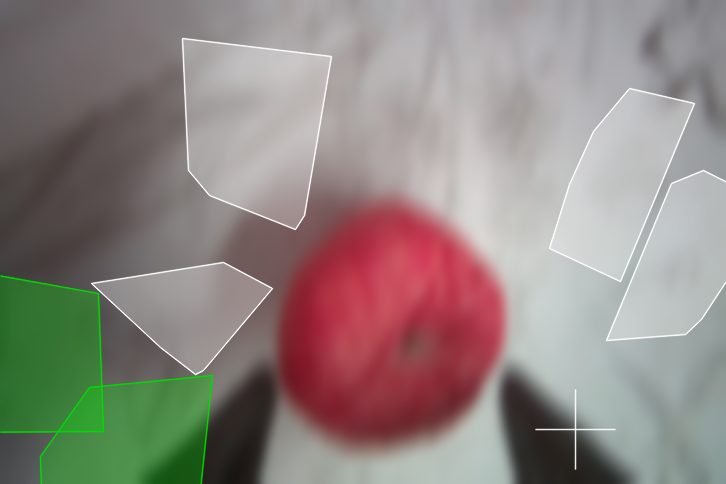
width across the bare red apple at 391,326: 6.3 cm
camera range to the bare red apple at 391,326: 7.5 cm
